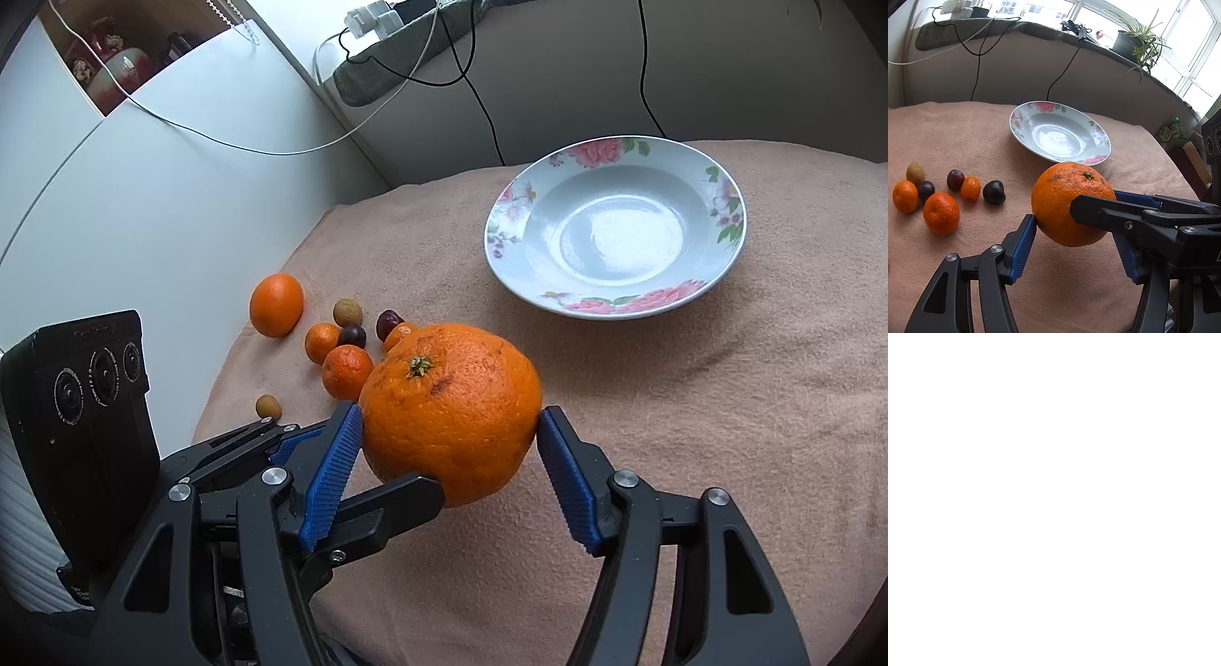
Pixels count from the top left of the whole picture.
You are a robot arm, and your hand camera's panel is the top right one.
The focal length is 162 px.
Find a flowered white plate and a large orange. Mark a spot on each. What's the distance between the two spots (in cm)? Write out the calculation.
Flowered white plate: pixel (1060, 133), depth: about 29.7 cm
Large orange: pixel (1067, 203), depth: about 10.6 cm
Difference across the image: about 9.9 cm
Depth difference = 29.7 - 10.6 = 19.1 cm
Total distance = sqrt(difference across the image^2 + depth difference^2) = sqrt(9.9^2 + 19.1^2) = 21.5 cm
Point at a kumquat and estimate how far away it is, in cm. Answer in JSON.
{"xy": [971, 188], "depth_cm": 14.9}
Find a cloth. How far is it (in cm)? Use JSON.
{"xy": [946, 131], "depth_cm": 19.5}
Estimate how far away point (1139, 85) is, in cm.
54.5
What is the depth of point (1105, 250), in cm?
17.7
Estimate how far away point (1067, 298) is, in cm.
12.6
